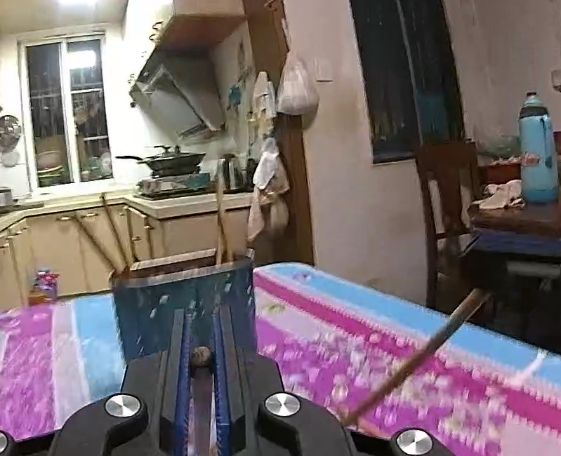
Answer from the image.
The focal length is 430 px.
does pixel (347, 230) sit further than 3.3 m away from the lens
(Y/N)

N

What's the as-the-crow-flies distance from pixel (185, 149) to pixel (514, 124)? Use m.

2.24

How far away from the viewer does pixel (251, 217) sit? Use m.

1.86

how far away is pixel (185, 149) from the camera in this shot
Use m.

3.06

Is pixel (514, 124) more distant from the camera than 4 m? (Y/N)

N

